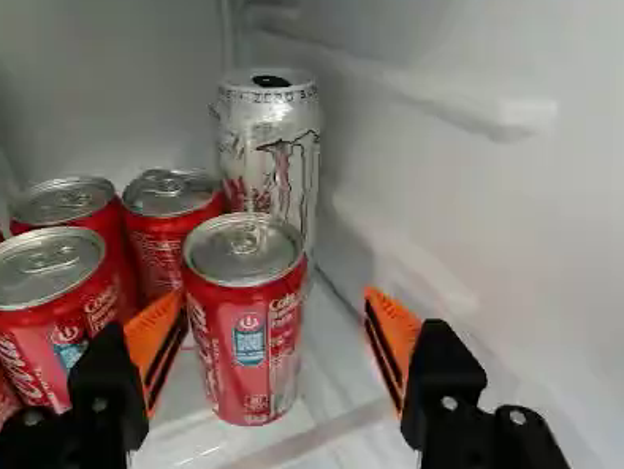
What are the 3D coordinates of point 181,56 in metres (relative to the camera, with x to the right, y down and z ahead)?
(-0.117, -0.160, 0.328)

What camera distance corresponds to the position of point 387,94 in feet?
0.610

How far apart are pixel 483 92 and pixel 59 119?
1.032 ft

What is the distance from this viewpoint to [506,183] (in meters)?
0.147

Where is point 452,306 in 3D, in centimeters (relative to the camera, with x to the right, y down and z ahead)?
(6.5, 3.4, 18.5)

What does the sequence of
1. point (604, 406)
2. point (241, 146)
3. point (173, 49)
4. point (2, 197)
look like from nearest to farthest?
point (604, 406) < point (241, 146) < point (2, 197) < point (173, 49)

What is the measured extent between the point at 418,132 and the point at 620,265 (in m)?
0.088

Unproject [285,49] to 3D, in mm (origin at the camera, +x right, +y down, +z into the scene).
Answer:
(-18, -126, 257)

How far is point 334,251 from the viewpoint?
0.861 ft

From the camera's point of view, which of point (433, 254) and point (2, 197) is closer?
point (433, 254)

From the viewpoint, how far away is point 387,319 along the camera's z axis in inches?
6.49

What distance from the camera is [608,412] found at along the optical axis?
138 millimetres

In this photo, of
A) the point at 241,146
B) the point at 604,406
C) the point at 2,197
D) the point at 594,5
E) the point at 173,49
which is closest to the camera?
the point at 594,5

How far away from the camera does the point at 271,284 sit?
5.68 inches

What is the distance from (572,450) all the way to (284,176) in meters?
0.171

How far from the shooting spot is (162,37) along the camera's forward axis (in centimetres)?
31.3

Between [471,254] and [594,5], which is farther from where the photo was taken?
[471,254]

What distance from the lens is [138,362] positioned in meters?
0.130

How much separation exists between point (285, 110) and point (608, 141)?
130mm

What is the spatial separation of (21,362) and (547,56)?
223mm

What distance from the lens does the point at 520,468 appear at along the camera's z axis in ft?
0.360

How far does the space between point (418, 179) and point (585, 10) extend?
8.3cm

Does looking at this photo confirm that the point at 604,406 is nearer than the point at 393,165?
Yes
